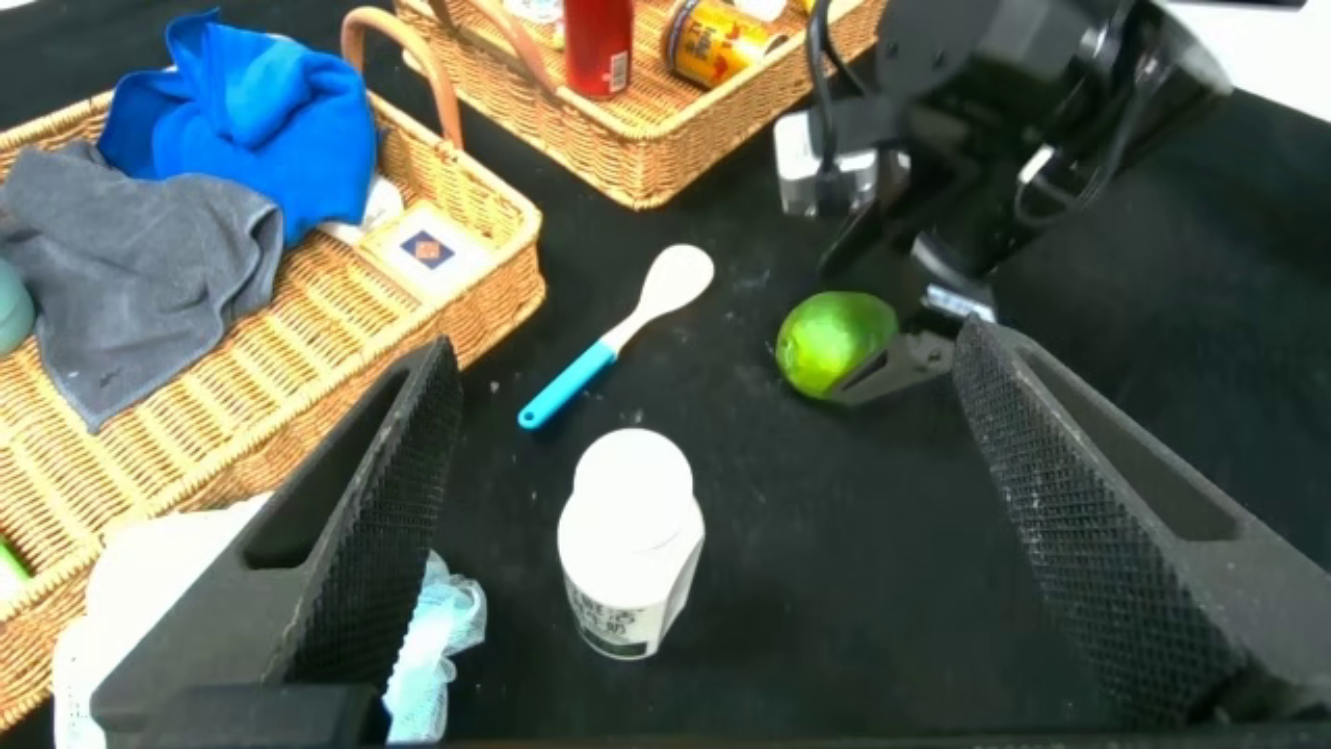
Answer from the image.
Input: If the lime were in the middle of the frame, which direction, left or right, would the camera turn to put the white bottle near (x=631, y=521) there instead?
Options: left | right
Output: left
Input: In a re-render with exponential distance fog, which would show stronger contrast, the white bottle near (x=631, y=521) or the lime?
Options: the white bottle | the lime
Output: the white bottle
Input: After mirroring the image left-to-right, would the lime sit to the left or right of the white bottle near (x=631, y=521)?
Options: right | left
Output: left
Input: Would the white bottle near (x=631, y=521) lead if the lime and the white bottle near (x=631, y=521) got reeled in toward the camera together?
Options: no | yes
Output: yes
